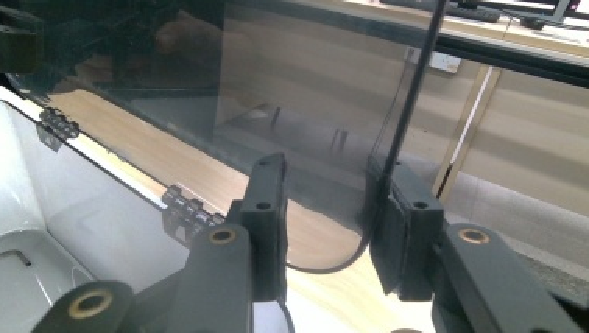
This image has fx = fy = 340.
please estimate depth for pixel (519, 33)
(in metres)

0.979 m.

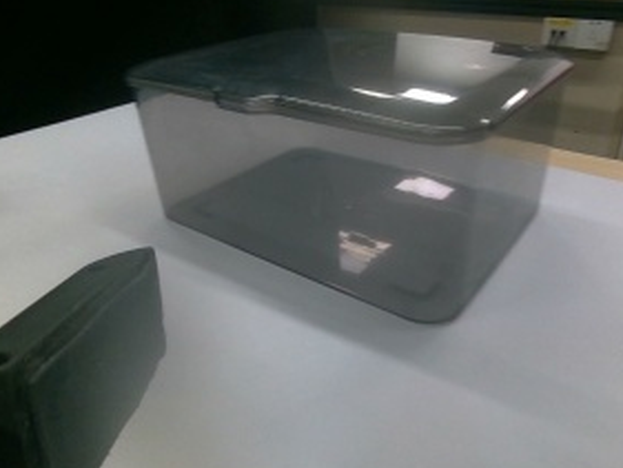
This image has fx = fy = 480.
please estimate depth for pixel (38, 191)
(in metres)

0.403 m.

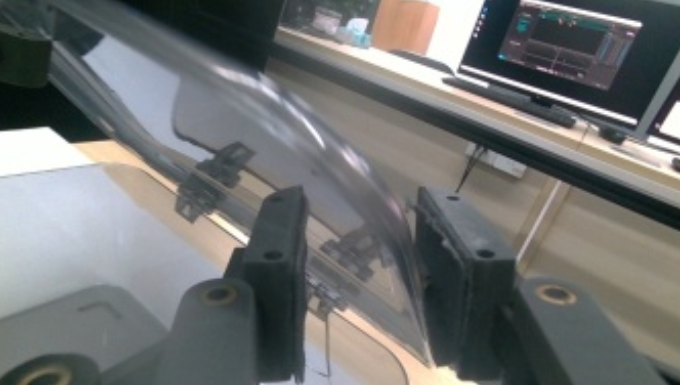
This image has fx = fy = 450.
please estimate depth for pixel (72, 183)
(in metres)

0.267 m.

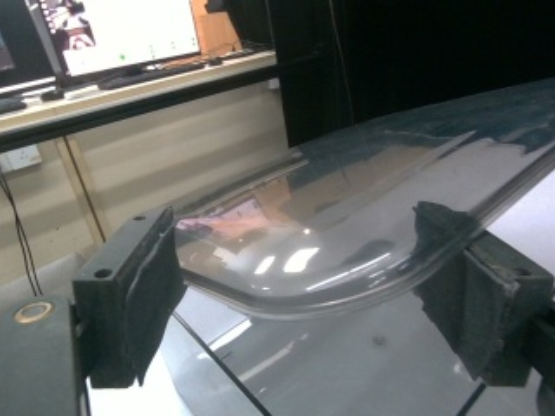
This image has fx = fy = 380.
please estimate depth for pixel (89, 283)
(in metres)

0.065 m.

